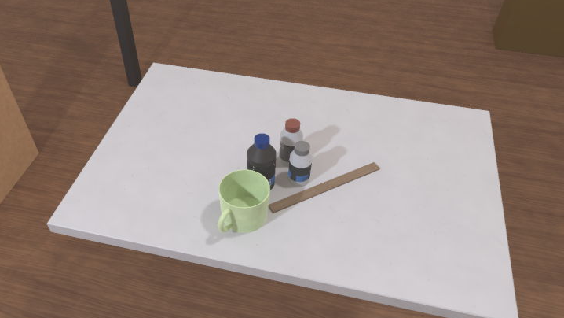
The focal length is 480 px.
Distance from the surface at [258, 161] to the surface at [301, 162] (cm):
8.8
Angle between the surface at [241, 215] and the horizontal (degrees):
88
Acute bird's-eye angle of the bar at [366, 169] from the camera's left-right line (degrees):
30
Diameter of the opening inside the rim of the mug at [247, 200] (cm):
9.1
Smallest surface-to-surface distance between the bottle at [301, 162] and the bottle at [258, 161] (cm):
2.9
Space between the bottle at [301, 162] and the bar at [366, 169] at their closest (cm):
1.2
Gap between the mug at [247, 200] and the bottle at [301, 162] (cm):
7.8
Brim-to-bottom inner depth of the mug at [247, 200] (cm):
7.3
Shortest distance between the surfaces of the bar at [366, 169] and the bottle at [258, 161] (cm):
3.3
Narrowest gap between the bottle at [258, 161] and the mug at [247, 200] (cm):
1.5
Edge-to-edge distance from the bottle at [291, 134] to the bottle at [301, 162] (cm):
1.3
